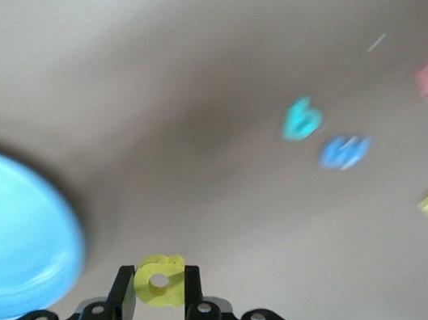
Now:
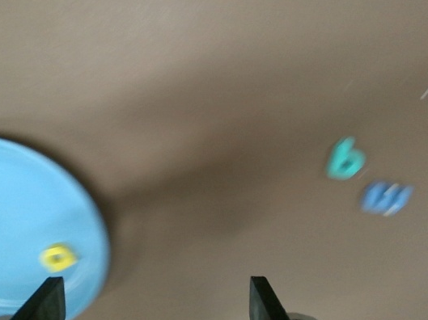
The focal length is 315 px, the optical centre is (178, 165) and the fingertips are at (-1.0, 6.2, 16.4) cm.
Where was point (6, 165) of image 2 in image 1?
out of view
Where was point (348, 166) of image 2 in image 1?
[304, 126]
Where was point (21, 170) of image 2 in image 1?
out of view
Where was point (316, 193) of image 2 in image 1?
[274, 156]
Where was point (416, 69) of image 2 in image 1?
[362, 20]
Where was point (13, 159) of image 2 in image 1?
out of view
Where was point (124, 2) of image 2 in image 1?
out of view
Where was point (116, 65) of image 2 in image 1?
[54, 51]
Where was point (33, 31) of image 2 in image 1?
out of view
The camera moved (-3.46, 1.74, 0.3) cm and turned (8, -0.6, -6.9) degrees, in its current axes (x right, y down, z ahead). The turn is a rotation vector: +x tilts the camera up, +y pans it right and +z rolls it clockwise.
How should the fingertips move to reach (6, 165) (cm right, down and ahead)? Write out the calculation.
Same point in image 1: out of view, so can't triangulate
Estimated depth: about 26.0 cm
Right of the camera = (x - centre x) * depth / focal length = (6 - 178) * 26.0 / 315 = -14.2 cm
Down from the camera = (y - centre y) * depth / focal length = (165 - 165) * 26.0 / 315 = 0.0 cm
From the fingertips = (right, down, depth) - fingertips = (-14.2, 0.0, 26.0) - (-1.0, 6.2, 16.4) = (-13.2, -6.2, 9.6) cm
If I closed now, would that point be between the fingertips? no
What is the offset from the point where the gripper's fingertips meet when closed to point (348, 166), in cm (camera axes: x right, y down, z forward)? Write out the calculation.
Same point in image 1: (304, 126)
Lens distortion: small
Without the rotation = (304, 126) rotated by (-8, 0.6, 6.9) degrees = (308, 186)
Disparity in x = 308 - 348 = -40 px
Pixels from centre = 308 - 178 = 130 px
Depth = (focal length * move right - pixels from centre * move ahead) / disparity = (315 * (-3.46) - 130 * 0.3) / (-40) = (-1089.9 - 39) / (-40) = -1128.9 / (-40) = 28.2 cm
Right of the camera: about 15.4 cm
Down from the camera: about 0.1 cm
From the fingertips = (right, down, depth) - fingertips = (15.4, 0.1, 28.2) - (-1.0, 6.2, 16.4) = (16.4, -6.1, 11.8) cm
If I closed now, would that point be between the fingertips? no
